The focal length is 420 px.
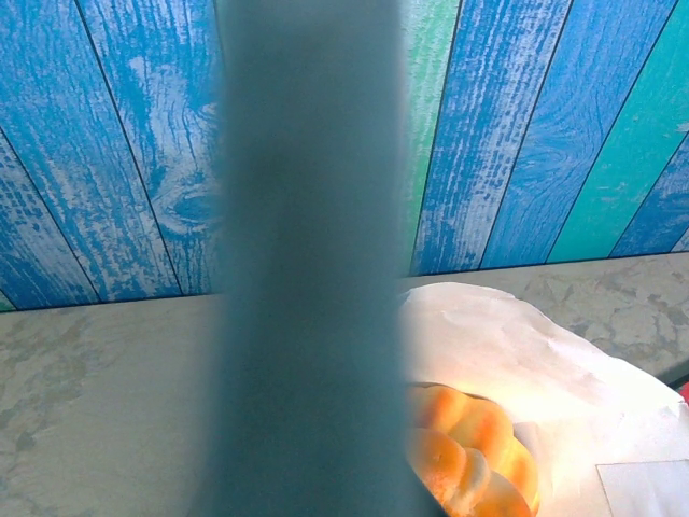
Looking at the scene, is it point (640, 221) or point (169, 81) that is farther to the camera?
point (640, 221)

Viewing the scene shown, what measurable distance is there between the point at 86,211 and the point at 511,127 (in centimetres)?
43.1

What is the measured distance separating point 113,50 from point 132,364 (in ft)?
0.962

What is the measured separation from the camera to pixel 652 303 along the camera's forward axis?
1.657 ft

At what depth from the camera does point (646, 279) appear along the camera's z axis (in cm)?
53.1

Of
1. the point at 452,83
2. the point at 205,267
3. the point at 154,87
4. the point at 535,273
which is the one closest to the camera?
the point at 154,87

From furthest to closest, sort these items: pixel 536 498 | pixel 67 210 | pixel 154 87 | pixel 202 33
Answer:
pixel 67 210
pixel 154 87
pixel 202 33
pixel 536 498

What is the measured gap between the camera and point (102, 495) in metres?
0.346

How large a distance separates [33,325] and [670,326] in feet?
2.360

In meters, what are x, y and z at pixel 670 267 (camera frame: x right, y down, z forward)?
(0.427, 0.011, 0.547)

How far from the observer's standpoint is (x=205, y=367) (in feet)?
1.407

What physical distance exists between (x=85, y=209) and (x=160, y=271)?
0.106 metres

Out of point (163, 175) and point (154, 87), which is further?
point (163, 175)

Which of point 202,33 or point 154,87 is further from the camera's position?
point 154,87

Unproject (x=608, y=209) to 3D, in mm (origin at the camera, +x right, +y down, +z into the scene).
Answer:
(323, -61, 513)

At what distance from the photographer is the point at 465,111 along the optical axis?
1.305 feet

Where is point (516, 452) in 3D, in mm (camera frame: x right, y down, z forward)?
(84, 96, 207)

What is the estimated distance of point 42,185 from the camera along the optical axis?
15.24 inches

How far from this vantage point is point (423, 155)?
0.426 m

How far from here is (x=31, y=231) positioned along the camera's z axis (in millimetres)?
420

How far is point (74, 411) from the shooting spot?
39.3 centimetres

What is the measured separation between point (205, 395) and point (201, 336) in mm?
69

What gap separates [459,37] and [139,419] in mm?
445
